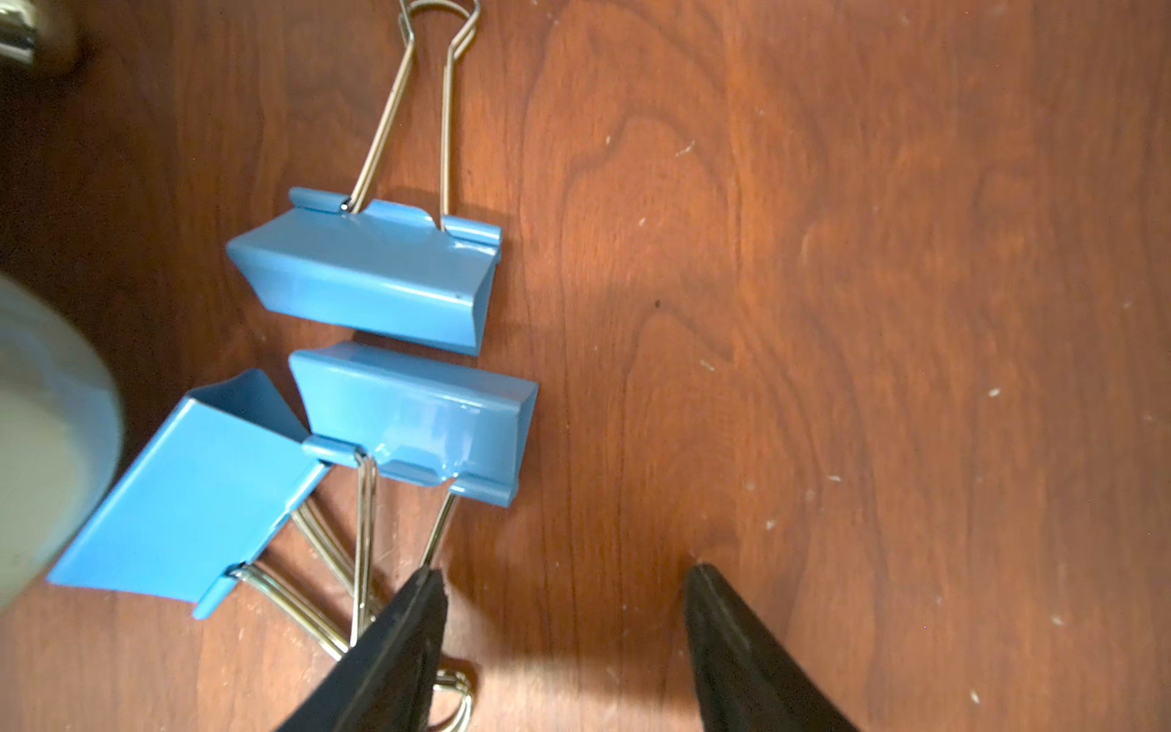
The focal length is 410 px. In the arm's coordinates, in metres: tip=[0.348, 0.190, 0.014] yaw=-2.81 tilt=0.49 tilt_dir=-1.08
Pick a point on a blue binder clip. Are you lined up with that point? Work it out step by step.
Blue binder clip: pixel (351, 265)
Going straight down, the gripper lands at: (572, 584)
Gap right in the image ~ -0.044 m
Gap up in the image ~ 0.069 m
Image right, in the arm's axes = (cos(yaw), sin(yaw)) = (cos(-2.81), sin(-2.81)) = (-0.946, -0.326)
Image up, in the arm's axes = (-sin(yaw), cos(yaw)) = (0.326, -0.946)
Move = gap right * image right + gap up * image up = -0.044 * (-0.946, -0.326) + 0.069 * (0.326, -0.946) = (0.064, -0.051) m
Goal = tip + move = (0.348, 0.190) + (0.064, -0.051) = (0.412, 0.139) m
Length of the move = sqrt(0.064**2 + (-0.051)**2) = 0.082 m
Lined up (within 0.02 m)? 0.082 >= 0.02, so no
